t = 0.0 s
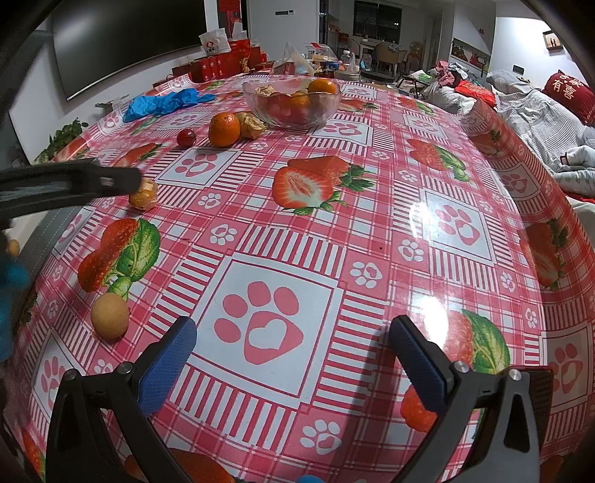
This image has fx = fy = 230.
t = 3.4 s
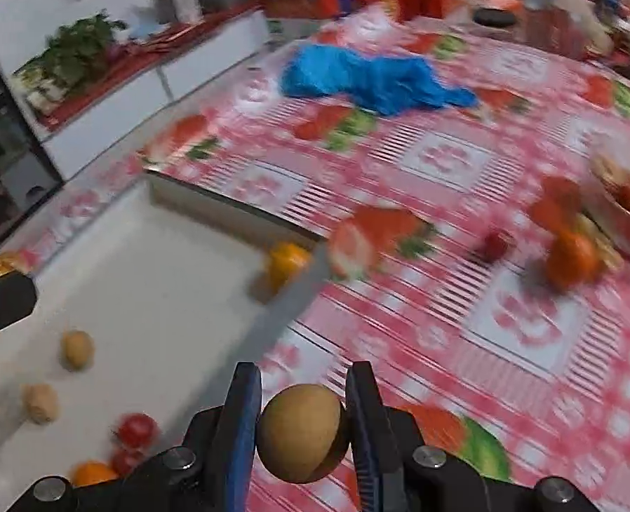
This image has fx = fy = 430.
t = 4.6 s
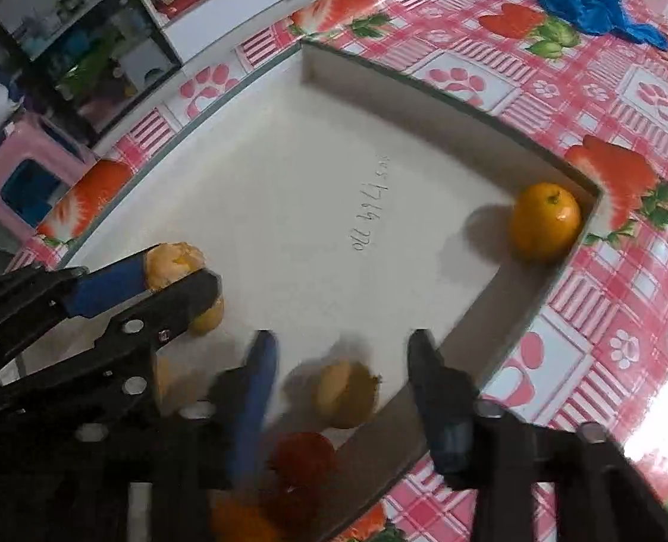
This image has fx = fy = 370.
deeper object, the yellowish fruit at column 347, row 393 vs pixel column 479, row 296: Pixel column 479, row 296.
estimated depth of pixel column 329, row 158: 8.1 in.
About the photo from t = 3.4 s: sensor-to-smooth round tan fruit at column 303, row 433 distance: 3.9 in.
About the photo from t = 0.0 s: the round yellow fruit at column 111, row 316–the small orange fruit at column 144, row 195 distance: 4.2 in.
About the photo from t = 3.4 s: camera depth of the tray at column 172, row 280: 12.8 in.
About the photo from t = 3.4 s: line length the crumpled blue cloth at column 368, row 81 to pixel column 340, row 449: 17.5 in.
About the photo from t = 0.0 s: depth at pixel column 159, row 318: 4.5 in.
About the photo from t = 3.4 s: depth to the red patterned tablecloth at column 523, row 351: 9.6 in.
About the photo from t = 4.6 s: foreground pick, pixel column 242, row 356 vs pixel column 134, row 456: Pixel column 134, row 456.
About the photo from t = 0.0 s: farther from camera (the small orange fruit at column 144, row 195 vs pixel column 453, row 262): The small orange fruit at column 144, row 195.
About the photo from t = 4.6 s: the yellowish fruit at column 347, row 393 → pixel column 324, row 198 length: 4.2 in.
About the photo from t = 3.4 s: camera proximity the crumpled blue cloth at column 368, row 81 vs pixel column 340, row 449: Pixel column 340, row 449.
